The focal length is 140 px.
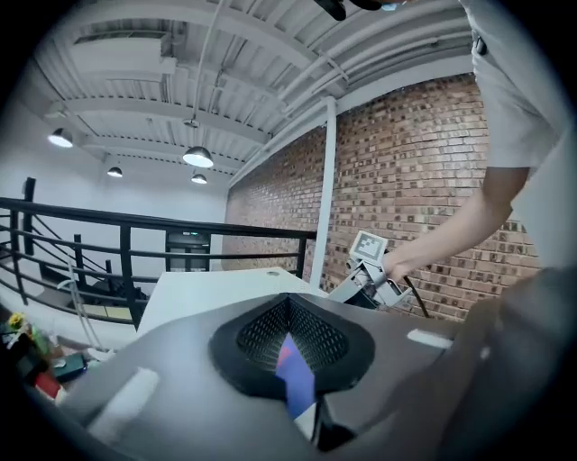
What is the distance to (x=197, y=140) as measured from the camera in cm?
285.1

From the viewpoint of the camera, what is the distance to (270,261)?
2120mm

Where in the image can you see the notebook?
(291, 360)

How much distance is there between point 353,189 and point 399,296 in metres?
1.094

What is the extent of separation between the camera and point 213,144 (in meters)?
3.133

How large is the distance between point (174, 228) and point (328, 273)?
1285 mm

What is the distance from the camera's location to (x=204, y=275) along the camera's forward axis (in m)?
0.515

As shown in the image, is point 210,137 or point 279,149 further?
point 210,137

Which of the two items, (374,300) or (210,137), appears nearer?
(374,300)

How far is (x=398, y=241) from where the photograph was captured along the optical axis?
0.788 metres

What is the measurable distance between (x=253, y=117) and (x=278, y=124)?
0.495 meters

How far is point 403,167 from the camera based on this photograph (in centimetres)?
76.8

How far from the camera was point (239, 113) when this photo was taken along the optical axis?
2.017 meters

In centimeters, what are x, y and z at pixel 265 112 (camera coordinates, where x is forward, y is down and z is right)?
(198.7, -210.3, -41.2)

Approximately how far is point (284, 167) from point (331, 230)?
1383 millimetres

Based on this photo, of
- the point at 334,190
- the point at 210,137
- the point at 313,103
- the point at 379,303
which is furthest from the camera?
the point at 210,137

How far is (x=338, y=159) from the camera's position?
1.246 m

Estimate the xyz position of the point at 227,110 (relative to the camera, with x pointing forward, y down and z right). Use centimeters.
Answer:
(189.8, -217.6, -111.3)
